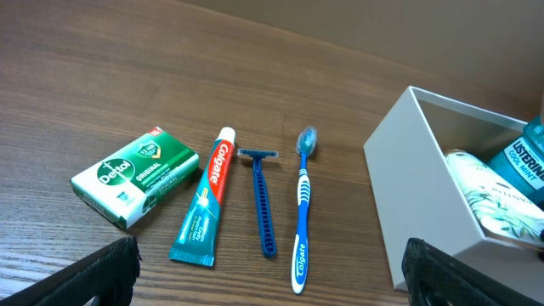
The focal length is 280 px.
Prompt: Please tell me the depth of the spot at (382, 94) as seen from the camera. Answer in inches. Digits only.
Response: 19.8

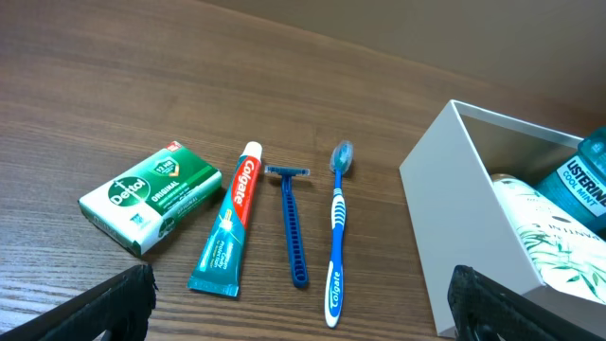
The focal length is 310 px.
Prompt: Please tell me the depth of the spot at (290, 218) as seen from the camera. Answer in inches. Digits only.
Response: 10.5

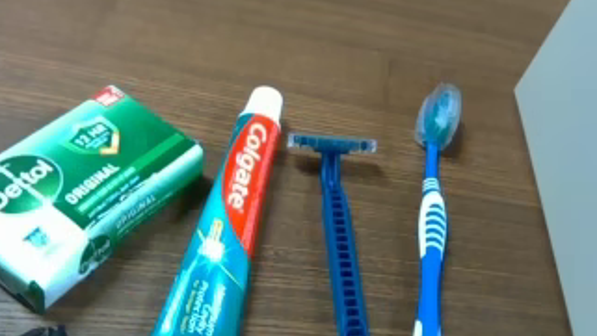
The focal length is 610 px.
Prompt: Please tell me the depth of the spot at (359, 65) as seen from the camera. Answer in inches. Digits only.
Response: 14.3

